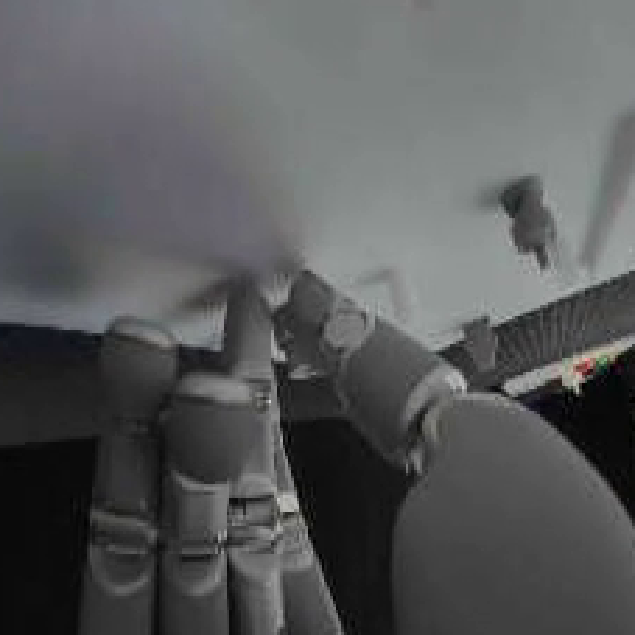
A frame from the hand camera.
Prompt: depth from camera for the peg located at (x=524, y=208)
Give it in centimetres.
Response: Roughly 10.3 cm from the viewpoint.

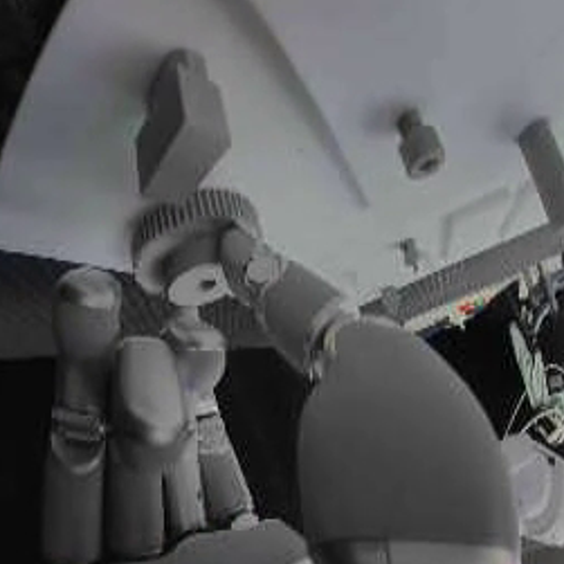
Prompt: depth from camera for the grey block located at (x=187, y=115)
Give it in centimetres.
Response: Roughly 5.5 cm from the viewpoint.

